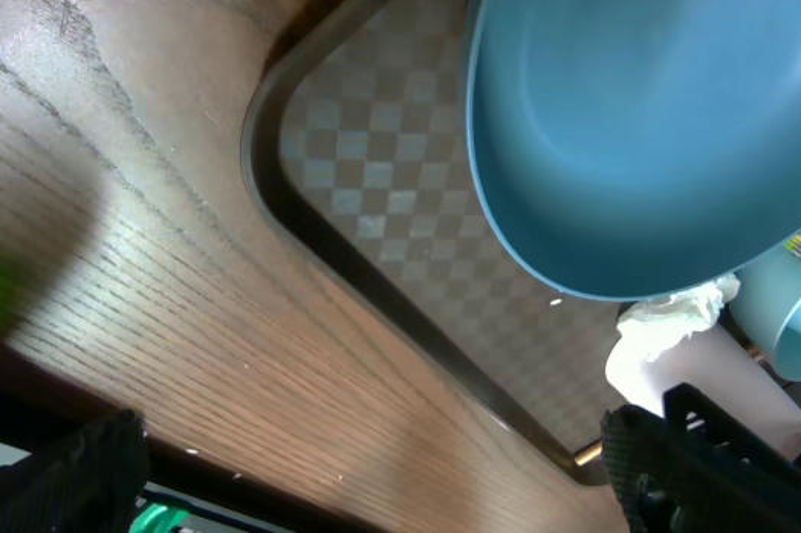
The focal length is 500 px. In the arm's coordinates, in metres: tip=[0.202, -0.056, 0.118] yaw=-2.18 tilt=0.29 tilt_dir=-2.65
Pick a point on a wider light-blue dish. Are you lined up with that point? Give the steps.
Wider light-blue dish: at (661, 95)
Going straight down, the gripper lands at: (285, 170)
Offset right in the picture ~ 0.165 m
Offset up in the picture ~ 0.022 m
Picture right, in the arm's axes = (cos(yaw), sin(yaw)) = (cos(-2.18), sin(-2.18)) = (-0.572, -0.820)
Picture up, in the arm's axes = (-sin(yaw), cos(yaw)) = (0.820, -0.572)
Move = offset right * picture right + offset up * picture up = 0.165 * (-0.572, -0.820) + 0.022 * (0.820, -0.572) = (-0.076, -0.148) m
New position = tip + move = (0.202, -0.056) + (-0.076, -0.148) = (0.126, -0.204) m
Distance to move = sqrt((-0.076)**2 + (-0.148)**2) = 0.166 m
Lined up (within 0.02 m)? 0.166 >= 0.02, so no
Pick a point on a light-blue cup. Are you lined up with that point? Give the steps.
Light-blue cup: at (792, 306)
Going straight down, the gripper lands at: (285, 170)
Offset right in the picture ~ 0.248 m
Offset up in the picture ~ -0.079 m
Picture right, in the arm's axes = (cos(yaw), sin(yaw)) = (cos(-2.18), sin(-2.18)) = (-0.572, -0.820)
Picture up, in the arm's axes = (-sin(yaw), cos(yaw)) = (0.820, -0.572)
Move = offset right * picture right + offset up * picture up = 0.248 * (-0.572, -0.820) + (-0.079) * (0.820, -0.572) = (-0.207, -0.158) m
New position = tip + move = (0.202, -0.056) + (-0.207, -0.158) = (-0.005, -0.214) m
Distance to move = sqrt((-0.207)**2 + (-0.158)**2) = 0.260 m
Lined up (within 0.02 m)? 0.260 >= 0.02, so no
